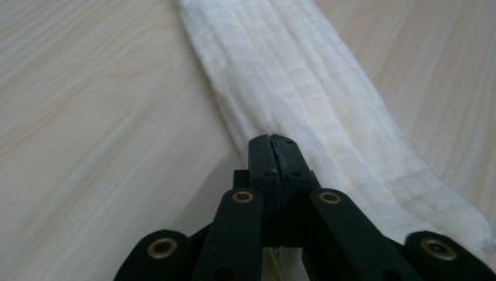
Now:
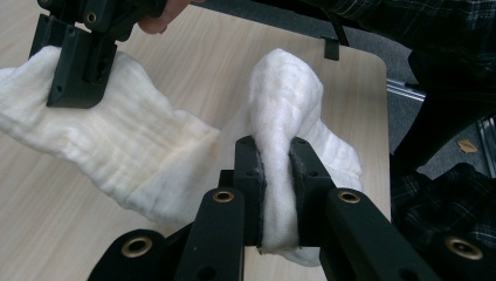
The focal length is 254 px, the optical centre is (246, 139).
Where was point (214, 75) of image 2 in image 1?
out of view
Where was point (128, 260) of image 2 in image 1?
on the gripper
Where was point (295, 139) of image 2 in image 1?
moved
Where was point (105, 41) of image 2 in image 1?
moved
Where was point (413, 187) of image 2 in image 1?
out of view
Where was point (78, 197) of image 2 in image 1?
[58, 24]
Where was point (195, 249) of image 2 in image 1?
on the gripper
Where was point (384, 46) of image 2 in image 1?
out of view
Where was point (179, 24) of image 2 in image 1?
out of view
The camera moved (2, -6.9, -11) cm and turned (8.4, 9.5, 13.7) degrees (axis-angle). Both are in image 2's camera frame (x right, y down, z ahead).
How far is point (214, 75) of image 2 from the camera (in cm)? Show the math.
Same point in image 1: out of view, so can't triangulate
Depth by eye ≈ 33.5 cm
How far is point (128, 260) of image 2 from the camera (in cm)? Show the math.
Same point in image 1: it moves with the camera, so can't triangulate
Depth by eye ≈ 5.2 cm
